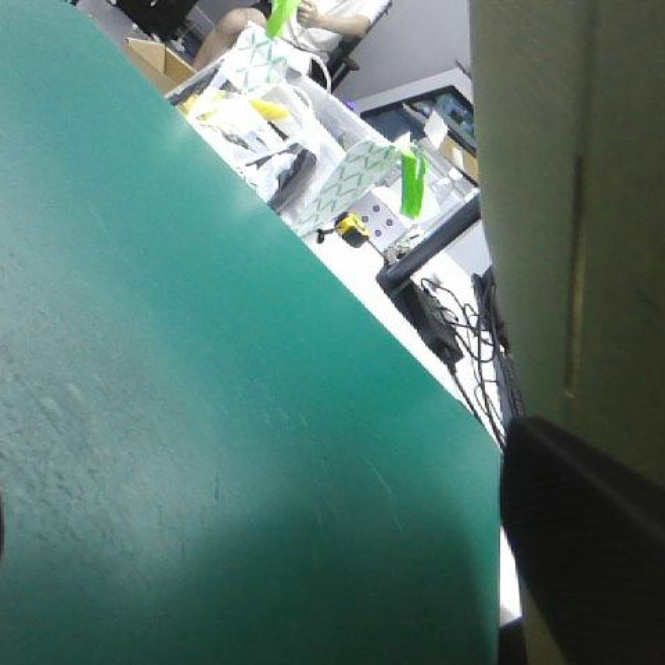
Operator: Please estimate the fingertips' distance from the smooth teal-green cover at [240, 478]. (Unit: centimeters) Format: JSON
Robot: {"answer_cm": 29.8}
